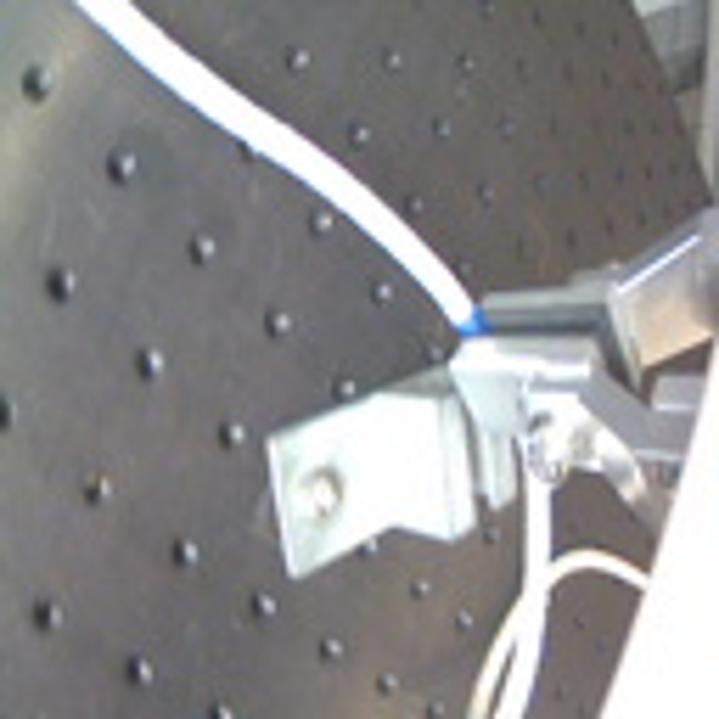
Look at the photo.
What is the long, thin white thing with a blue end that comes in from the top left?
A white cable

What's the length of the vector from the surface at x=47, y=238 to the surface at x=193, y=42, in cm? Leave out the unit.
5.2

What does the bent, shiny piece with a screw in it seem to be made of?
It seems to be made of metal.

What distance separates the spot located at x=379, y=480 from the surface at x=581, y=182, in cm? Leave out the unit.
14.5

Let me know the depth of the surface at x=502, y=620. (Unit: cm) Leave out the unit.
20.3

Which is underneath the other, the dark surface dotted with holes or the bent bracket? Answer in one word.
Surface

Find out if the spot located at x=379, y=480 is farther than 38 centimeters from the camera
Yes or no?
No.

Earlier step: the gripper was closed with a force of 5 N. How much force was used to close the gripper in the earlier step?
5 N

